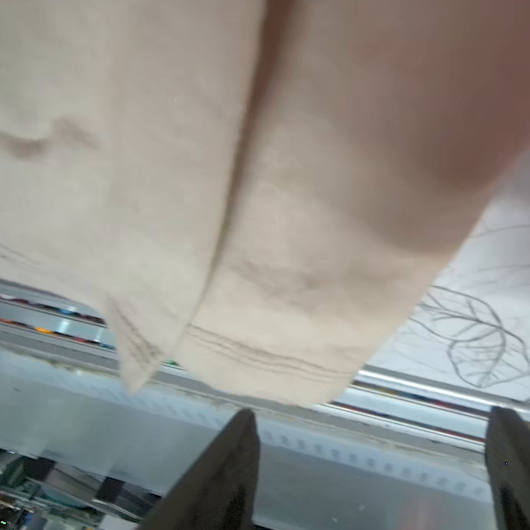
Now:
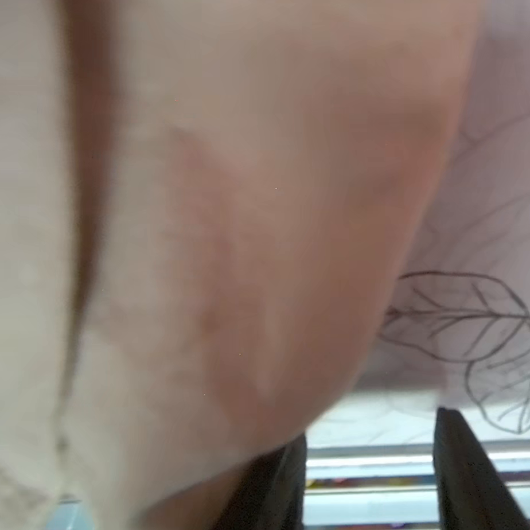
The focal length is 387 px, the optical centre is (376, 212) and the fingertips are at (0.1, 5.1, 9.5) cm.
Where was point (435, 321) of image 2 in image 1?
[437, 313]
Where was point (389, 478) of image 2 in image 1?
[382, 387]
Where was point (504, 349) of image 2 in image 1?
[480, 340]
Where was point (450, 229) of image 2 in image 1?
[461, 269]
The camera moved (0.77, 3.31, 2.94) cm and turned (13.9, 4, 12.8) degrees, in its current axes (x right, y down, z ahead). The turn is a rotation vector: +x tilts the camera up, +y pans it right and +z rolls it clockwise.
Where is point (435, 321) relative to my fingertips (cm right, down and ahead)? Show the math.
Same point in image 1: (437, 313)
Lens distortion: small
Without the rotation = (437, 313) rotated by (-13.9, -4, -12.8) degrees = (448, 405)
Disparity in y = 405 − 321 = 84 px
Pixels from centre = 405 − 212 = 193 px
Depth = (focal length × move down − pixels from centre × move ahead) ÷ disparity = (387 × 3.31 − 193 × 2.94) ÷ 84 = (1280.97 − 567.42) ÷ 84 = 713.55 ÷ 84 = 8.5 cm
Right of the camera ≈ 1.3 cm
Down from the camera ≈ 2.2 cm
From the fingertips = (right, down, depth) − fingertips = (1.3, 2.2, 8.5) − (0.1, 5.1, 9.5) = (1.2, -2.9, -1.0) cm
If I closed now, would that point be between the fingertips? no
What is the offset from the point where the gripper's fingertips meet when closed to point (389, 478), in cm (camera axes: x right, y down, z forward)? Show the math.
Same point in image 1: (382, 387)
Lens distortion: small
Without the rotation = (382, 387) rotated by (-13.9, -4, -12.8) degrees = (410, 512)
Disparity in y = 512 − 478 = 34 px
Pixels from centre = 512 − 212 = 300 px
Depth = (focal length × move down − pixels from centre × move ahead) ÷ disparity = (387 × 3.31 − 300 × 2.94) ÷ 34 = (1280.97 − 882) ÷ 34 = 398.97 ÷ 34 = 11.7 cm
Right of the camera ≈ 0.4 cm
Down from the camera ≈ 7.5 cm
From the fingertips = (right, down, depth) − fingertips = (0.4, 7.5, 11.7) − (0.1, 5.1, 9.5) = (0.3, 2.4, 2.2) cm
If I closed now, would that point be between the fingertips? no
